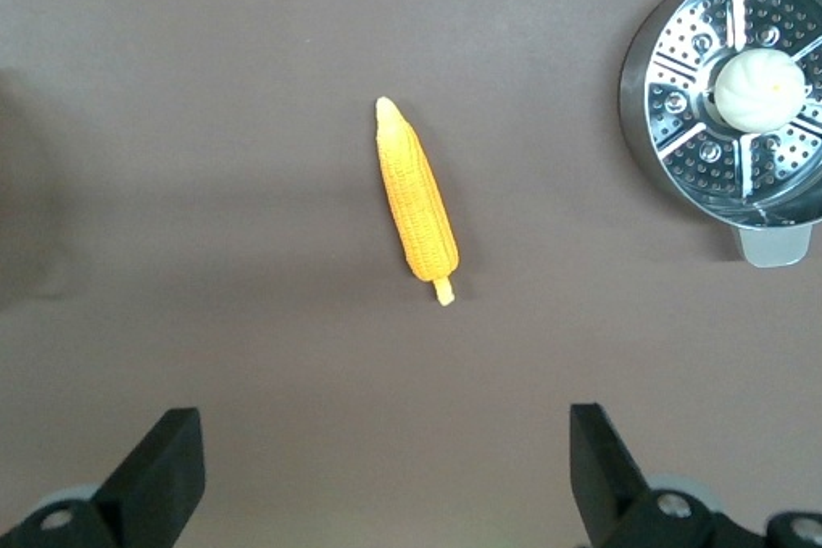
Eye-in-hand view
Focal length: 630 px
<question>What's the grasp width for the corn at (416, 205)?
A) 8.8 centimetres
B) 4.8 centimetres</question>
<answer>B</answer>
<question>Whats the length of the corn at (416, 205)
A) 52.0 centimetres
B) 32.9 centimetres
C) 20.8 centimetres
D) 13.1 centimetres</question>
<answer>C</answer>
